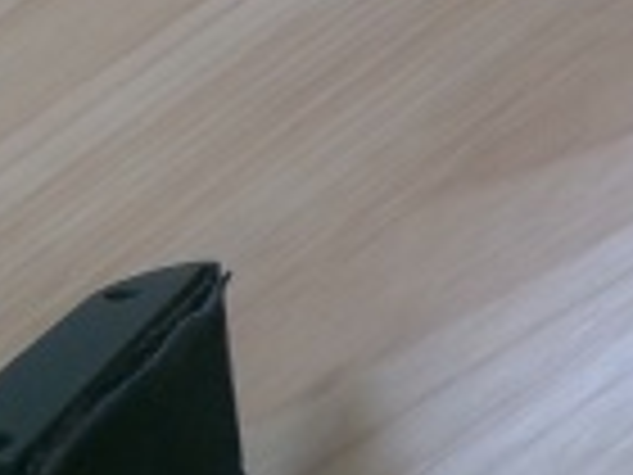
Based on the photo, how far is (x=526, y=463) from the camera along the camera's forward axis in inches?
4.15

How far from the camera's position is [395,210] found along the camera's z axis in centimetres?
12.3

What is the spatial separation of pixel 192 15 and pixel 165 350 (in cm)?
7.0

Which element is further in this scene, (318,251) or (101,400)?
(318,251)

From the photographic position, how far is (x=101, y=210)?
138 mm

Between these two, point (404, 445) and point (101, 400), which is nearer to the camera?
point (101, 400)

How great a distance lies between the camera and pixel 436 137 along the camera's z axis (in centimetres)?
12.5

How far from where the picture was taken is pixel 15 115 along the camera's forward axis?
148 millimetres

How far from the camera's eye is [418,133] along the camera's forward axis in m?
0.126

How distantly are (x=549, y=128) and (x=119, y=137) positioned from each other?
0.057 meters

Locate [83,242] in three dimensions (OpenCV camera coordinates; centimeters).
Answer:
(-2.9, 0.1, 13.7)

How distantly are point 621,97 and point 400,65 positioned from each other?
1.15 inches

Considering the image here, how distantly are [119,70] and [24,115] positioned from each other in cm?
1.4

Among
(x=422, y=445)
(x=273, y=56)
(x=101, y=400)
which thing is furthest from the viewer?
(x=273, y=56)

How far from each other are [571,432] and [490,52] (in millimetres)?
51

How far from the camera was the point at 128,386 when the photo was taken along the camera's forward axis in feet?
0.267

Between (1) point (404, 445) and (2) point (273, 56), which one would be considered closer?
(1) point (404, 445)

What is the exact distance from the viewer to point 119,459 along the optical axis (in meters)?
0.080

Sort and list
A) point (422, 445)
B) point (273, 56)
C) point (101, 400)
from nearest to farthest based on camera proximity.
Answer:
1. point (101, 400)
2. point (422, 445)
3. point (273, 56)

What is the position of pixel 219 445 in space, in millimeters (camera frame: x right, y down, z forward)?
(-9, 20, 96)

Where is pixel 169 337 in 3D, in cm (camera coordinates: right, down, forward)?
(-1.2, 0.9, 8.9)

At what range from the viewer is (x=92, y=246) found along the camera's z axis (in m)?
0.136
